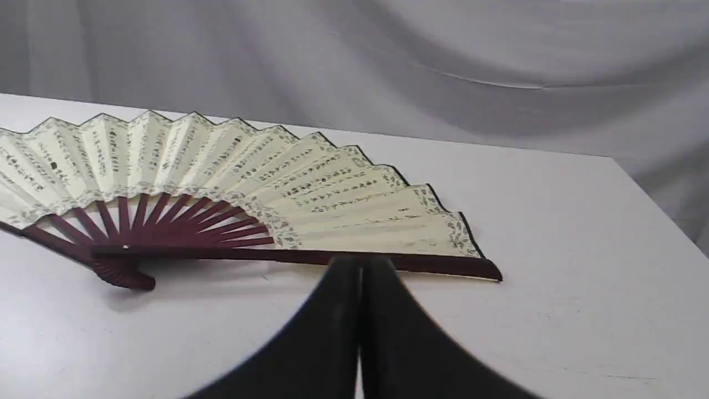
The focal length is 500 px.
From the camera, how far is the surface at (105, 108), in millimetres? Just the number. 667
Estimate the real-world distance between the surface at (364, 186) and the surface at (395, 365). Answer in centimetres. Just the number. 48.0
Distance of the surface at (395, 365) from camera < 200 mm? yes
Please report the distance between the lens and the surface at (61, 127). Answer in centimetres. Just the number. 58.6
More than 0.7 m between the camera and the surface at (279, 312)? no
